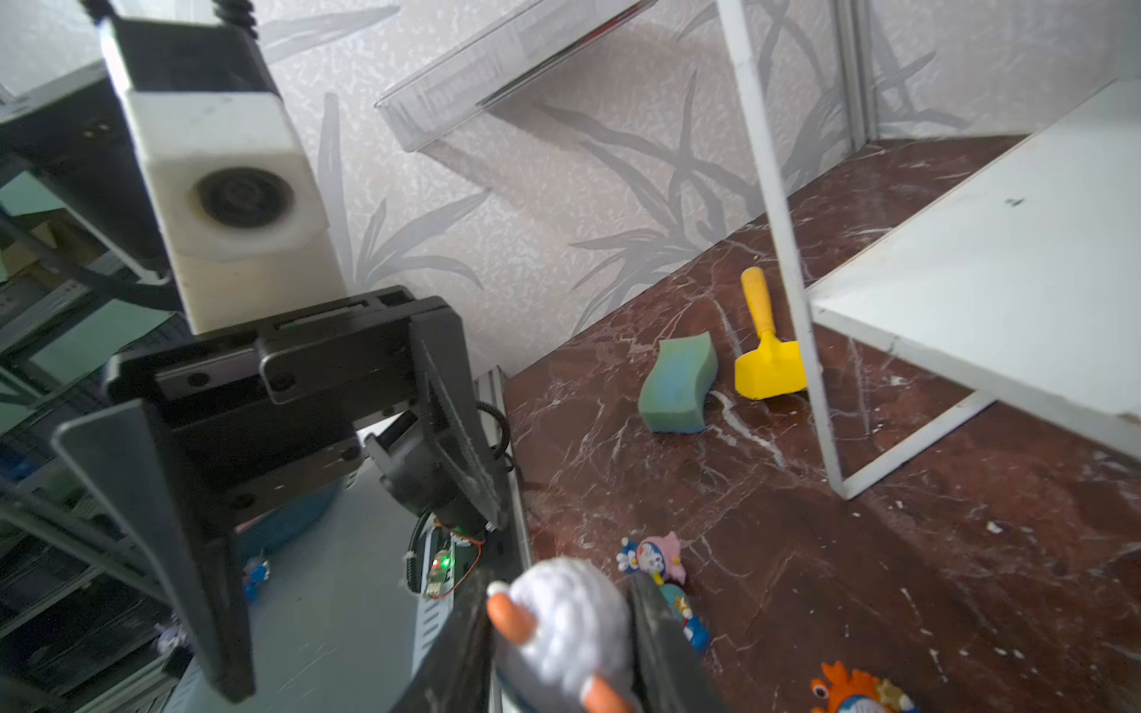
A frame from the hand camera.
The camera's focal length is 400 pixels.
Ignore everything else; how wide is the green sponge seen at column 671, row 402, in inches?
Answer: 2.5 inches
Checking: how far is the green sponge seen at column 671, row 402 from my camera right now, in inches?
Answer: 15.6 inches
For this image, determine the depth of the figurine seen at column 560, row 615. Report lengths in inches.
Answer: 2.9 inches
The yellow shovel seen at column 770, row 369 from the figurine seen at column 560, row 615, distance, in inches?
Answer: 15.2 inches
